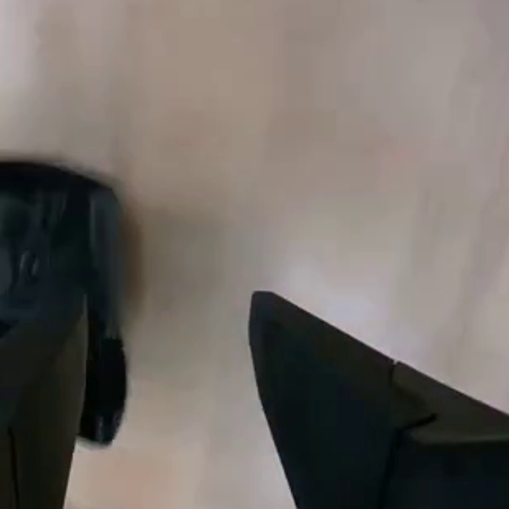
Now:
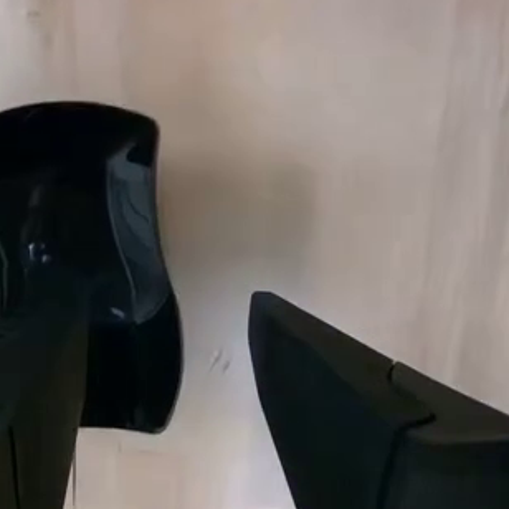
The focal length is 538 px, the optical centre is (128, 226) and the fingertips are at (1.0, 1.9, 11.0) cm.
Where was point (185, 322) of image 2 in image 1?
[131, 355]
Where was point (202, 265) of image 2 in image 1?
[163, 298]
